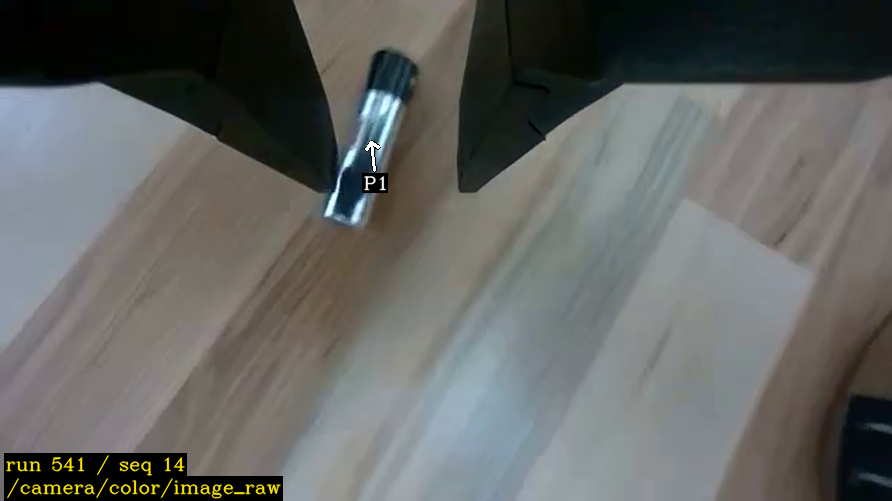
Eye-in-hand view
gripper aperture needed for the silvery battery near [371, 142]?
Approx. 1.0cm.
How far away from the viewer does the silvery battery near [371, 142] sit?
Approx. 12.3cm.
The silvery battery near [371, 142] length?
Approx. 5.1cm.
